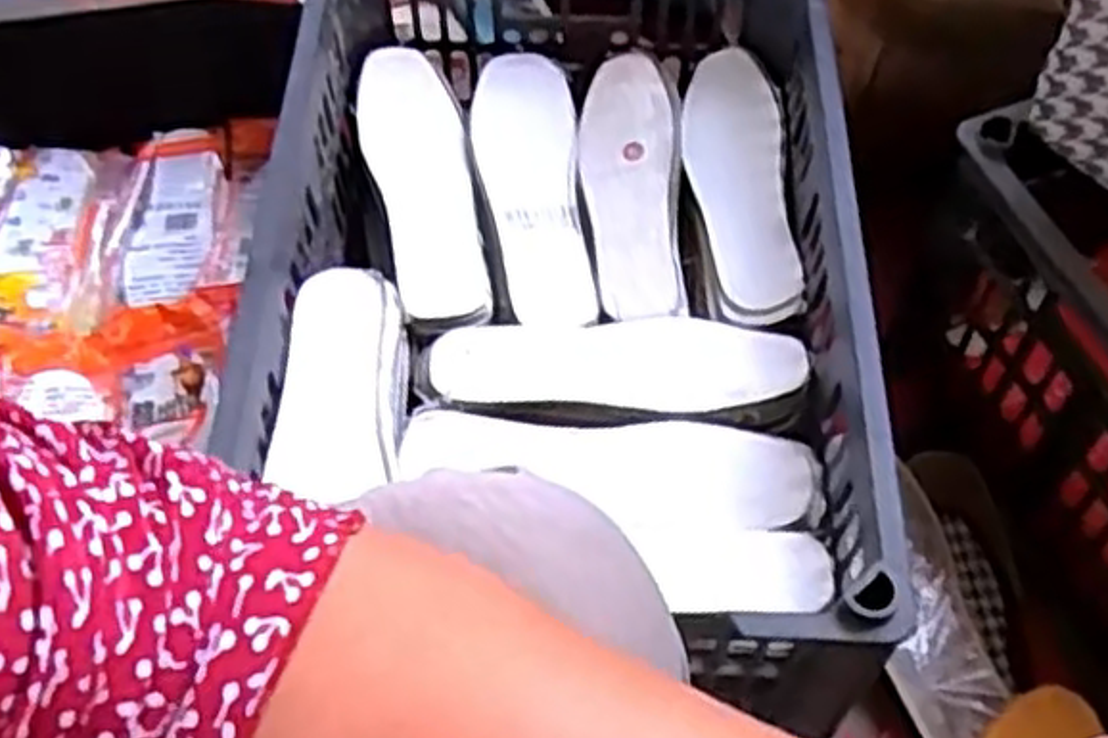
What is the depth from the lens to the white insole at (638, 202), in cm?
80.7
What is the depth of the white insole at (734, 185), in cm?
80.6
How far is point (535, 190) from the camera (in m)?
0.79
